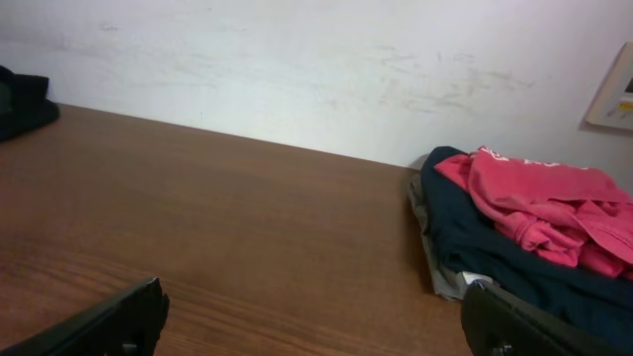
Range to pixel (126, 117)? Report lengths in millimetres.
680
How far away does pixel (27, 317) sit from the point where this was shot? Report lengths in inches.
10.3
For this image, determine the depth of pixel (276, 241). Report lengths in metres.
0.384
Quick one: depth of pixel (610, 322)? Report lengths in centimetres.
27.2
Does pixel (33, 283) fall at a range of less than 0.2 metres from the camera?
no
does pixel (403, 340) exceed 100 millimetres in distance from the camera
yes
